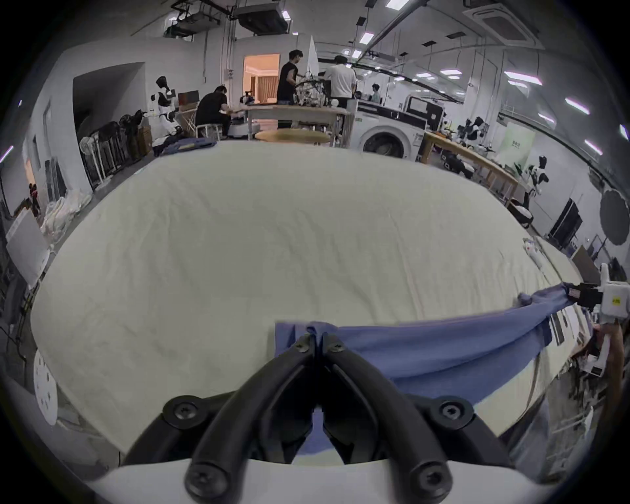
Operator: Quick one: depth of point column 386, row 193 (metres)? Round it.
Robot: The estimated depth of point column 386, row 193 from the camera is 0.52m.
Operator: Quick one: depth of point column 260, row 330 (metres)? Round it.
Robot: The estimated depth of point column 260, row 330 from the camera is 0.21m.
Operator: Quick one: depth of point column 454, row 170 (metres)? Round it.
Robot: The estimated depth of point column 454, row 170 from the camera is 3.15m.
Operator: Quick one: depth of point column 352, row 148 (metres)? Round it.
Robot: The estimated depth of point column 352, row 148 from the camera is 1.31m.
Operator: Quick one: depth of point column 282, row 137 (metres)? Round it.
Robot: The estimated depth of point column 282, row 137 from the camera is 1.45m.
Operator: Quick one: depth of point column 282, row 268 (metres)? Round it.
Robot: The estimated depth of point column 282, row 268 from the camera is 0.28m.
